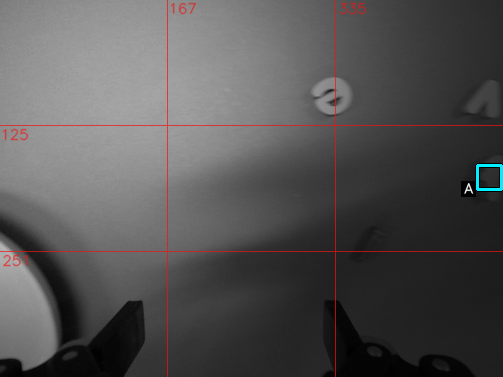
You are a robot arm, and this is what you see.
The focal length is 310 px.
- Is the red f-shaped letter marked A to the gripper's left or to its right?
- Right
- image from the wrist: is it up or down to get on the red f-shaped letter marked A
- Up
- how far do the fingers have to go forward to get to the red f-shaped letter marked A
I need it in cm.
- 6.0 cm
